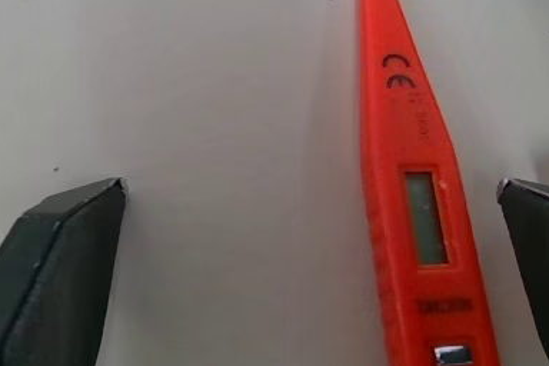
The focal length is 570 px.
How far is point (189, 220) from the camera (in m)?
0.10
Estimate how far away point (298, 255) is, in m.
0.10
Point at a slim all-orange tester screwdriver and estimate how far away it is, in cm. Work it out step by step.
Position in the image: (419, 228)
Endpoints: (366, 208), (462, 190)
Apparent size = sqrt((462 - 366)**2 + (208 - 190)**2) = 98 px
Physical size ~ 1.7 cm
Distance = focal length * physical size / apparent size = 570 * 1.7 / 98 = 9.9 cm
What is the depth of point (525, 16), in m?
0.12
